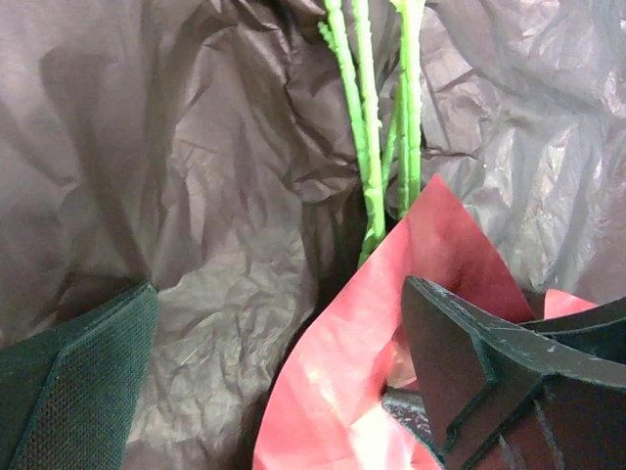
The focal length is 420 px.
Give me the direct distance from the spot at (235, 237) to the spot at (227, 356).
A. 1.8 in
B. 3.1 in
C. 1.1 in
D. 5.3 in
Answer:
A.
Please determine whether the spot at (474, 104) is closer to the camera than the spot at (235, 237).
A. No
B. Yes
Answer:
A.
How distant is the spot at (235, 277) from the spot at (308, 27)?
A. 7.9 in
B. 3.9 in
Answer:
B.
What's the camera's distance to the spot at (308, 27)?
A. 11.0 in
B. 18.9 in
C. 6.4 in
D. 3.7 in
Answer:
C.
